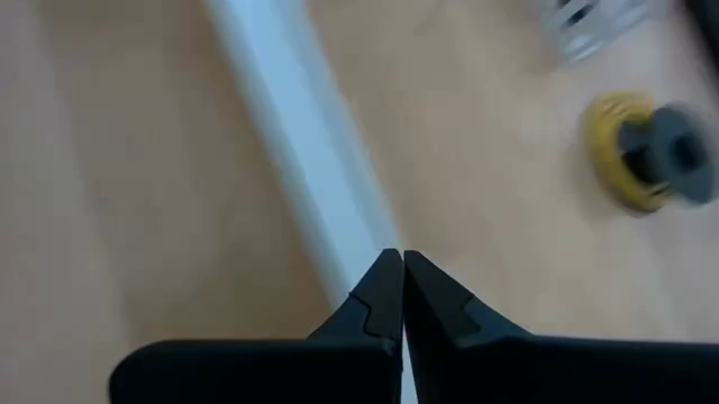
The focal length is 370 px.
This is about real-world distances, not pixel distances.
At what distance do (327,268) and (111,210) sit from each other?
3.75 inches

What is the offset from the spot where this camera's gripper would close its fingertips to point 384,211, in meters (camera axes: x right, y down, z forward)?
(0.001, -0.014, 0.081)

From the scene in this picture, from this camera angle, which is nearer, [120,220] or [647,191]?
[120,220]

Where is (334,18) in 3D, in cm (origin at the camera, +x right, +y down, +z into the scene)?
(-1.6, -10.3, 20.3)

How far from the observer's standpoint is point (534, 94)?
0.792 feet

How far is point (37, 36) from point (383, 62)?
0.524ft

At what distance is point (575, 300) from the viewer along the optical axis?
0.22 metres

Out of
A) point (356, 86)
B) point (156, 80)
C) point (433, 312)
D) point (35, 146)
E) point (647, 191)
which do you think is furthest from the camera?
point (647, 191)

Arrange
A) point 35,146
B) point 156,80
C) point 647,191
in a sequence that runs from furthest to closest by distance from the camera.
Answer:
point 647,191
point 156,80
point 35,146

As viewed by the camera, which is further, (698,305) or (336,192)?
(698,305)

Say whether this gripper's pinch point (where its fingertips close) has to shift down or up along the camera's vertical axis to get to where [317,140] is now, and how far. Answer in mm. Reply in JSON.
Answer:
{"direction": "up", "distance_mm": 50}

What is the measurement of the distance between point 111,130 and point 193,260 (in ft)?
0.22

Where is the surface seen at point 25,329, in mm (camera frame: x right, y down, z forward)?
(-125, 47, 135)

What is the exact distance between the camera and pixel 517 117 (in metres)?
0.23

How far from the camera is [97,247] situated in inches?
5.80

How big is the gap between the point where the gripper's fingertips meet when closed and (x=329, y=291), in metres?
0.07

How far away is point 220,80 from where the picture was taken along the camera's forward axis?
17.7 centimetres

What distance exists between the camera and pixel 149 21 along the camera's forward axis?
17.1cm

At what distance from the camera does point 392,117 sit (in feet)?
0.67

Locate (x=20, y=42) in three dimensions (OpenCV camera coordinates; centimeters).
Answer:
(-14.3, -6.7, 15.2)

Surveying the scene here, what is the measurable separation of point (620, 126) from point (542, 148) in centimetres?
7.1

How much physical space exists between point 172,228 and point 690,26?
1.421 ft

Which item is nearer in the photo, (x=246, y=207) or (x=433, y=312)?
(x=433, y=312)

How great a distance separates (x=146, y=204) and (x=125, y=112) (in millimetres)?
42

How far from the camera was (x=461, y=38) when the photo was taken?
230mm

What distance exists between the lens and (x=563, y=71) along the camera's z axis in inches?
10.03

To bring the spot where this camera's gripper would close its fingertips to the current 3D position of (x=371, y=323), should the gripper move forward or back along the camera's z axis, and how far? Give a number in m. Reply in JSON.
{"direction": "back", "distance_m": 0.045}
